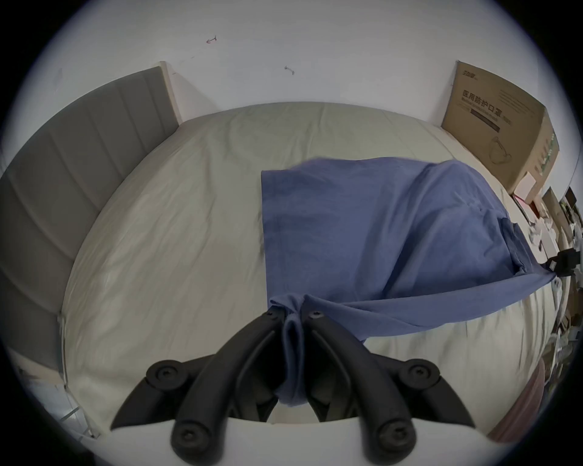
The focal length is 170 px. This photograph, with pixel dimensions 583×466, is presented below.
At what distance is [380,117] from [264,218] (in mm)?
663

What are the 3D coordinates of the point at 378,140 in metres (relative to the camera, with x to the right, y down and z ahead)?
(0.228, -0.246, 0.378)

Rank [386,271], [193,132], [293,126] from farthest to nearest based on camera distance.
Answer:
[193,132], [293,126], [386,271]

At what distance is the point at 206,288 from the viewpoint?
0.562 ft

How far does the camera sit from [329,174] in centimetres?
26.6

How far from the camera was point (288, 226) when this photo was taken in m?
0.22

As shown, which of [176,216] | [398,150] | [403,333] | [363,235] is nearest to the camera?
[403,333]

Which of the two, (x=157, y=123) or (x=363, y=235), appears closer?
(x=363, y=235)

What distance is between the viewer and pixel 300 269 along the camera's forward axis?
18.3 centimetres

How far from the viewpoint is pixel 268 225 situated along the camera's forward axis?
0.22m

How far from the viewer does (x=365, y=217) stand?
0.716 feet

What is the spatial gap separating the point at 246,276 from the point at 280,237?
62 millimetres

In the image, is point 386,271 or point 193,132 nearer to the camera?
point 386,271

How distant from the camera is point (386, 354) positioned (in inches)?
4.90

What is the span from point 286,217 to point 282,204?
0.97 inches

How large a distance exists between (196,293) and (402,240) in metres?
0.26

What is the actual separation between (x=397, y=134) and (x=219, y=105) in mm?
798

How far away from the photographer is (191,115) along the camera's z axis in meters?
0.66

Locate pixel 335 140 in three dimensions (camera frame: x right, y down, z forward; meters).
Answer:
(0.103, -0.222, 0.366)

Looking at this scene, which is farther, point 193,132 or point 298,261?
point 193,132

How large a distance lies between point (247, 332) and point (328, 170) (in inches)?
10.43

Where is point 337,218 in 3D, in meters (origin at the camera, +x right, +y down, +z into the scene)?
(0.059, -0.020, 0.219)

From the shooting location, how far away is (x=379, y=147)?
35.3cm
